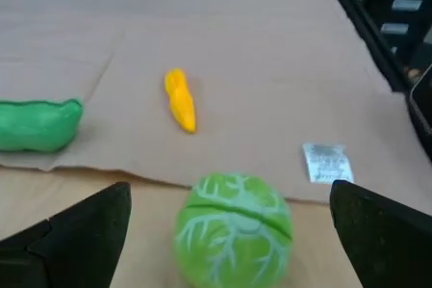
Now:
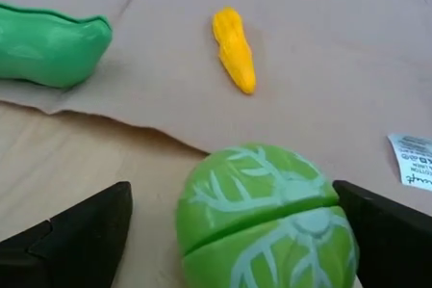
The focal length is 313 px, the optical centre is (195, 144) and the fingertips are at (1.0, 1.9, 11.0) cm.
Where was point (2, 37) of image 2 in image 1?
[9, 123]
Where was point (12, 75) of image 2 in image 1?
[18, 148]
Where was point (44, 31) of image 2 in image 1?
[36, 115]
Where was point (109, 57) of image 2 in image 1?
[86, 123]
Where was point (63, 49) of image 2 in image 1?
[50, 125]
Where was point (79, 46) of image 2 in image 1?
[60, 122]
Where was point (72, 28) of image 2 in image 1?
[54, 110]
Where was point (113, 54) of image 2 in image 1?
[89, 120]
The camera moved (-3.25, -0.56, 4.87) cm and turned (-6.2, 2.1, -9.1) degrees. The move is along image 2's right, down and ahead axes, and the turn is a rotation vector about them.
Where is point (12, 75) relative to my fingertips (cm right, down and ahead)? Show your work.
Match in image 1: (18, 148)
Lens distortion: small
With the camera's turn undone = (18, 148) rotated by (6.2, -2.1, 9.1) degrees = (5, 84)
Parallax in y = 84 − 75 = 9 px, too small to triangulate
Estimated depth ≈ 12.6 cm
Right of the camera = (x − centre x) × depth ÷ focal length = (12 − 195) × 12.6 ÷ 313 = -7.4 cm
Down from the camera = (y − centre y) × depth ÷ focal length = (75 − 144) × 12.6 ÷ 313 = -2.8 cm
From the fingertips = (right, down, depth) − fingertips = (-7.4, -2.8, 12.6) − (1.0, 1.9, 11.0) = (-8.4, -4.7, 1.6) cm
If I closed now, would that point be between the fingertips? no
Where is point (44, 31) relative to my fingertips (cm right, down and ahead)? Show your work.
Match in image 1: (36, 115)
Lens distortion: small
With the camera's turn undone = (36, 115) rotated by (6.2, -2.1, 9.1) degrees = (27, 53)
Parallax in y = 53 − 31 = 22 px
Pixels from centre = 53 − 144 = -91 px
Depth = (focal length × move down − pixels from centre × move ahead) ÷ parallax = (313 × (-0.56) − (-91) × 4.87) ÷ 22 = (-175.28 − (-443.17)) ÷ 22 = 267.89 ÷ 22 = 12.2 cm
Right of the camera = (x − centre x) × depth ÷ focal length = (44 − 195) × 12.2 ÷ 313 = -5.9 cm
Down from the camera = (y − centre y) × depth ÷ focal length = (31 − 144) × 12.2 ÷ 313 = -4.4 cm
From the fingertips = (right, down, depth) − fingertips = (-5.9, -4.4, 12.2) − (1.0, 1.9, 11.0) = (-6.9, -6.3, 1.2) cm
If I closed now, would that point be between the fingertips? no
